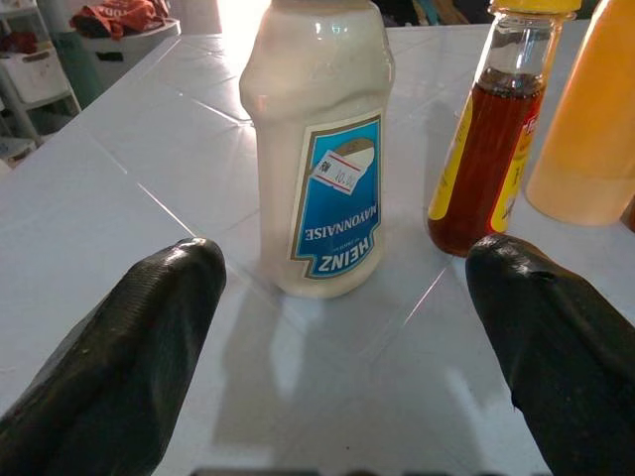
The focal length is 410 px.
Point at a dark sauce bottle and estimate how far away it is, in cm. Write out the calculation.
Location: (487, 149)
Edge pixels: (462, 110), (533, 133)
Span in pixels = √((533 − 462)² + (133 − 110)²) = 75 px
Physical span ≈ 3.1 cm
Depth = focal length × physical span ÷ span in pixels = 410 × 3.1 ÷ 75 = 16.9 cm
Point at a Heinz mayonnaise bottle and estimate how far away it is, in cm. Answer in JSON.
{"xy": [320, 149], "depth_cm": 13.6}
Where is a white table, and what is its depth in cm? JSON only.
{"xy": [120, 168], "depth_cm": 30.7}
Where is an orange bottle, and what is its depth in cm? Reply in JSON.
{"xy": [589, 109], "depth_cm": 20.4}
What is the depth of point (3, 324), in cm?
18.8
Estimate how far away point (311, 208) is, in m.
0.147
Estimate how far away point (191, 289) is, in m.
0.080
